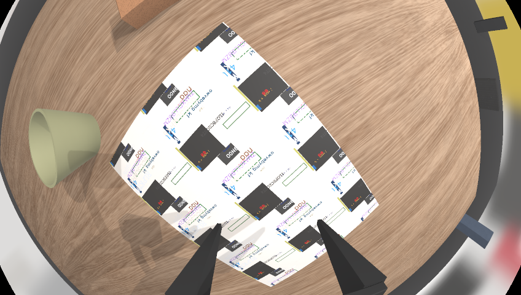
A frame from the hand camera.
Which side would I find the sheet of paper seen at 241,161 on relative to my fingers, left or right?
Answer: left
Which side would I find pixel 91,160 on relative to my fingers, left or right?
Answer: left
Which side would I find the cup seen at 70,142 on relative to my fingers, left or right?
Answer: left
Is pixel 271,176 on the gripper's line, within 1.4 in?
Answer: yep
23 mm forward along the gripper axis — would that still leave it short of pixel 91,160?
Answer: yep
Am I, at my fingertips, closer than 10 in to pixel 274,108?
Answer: yep
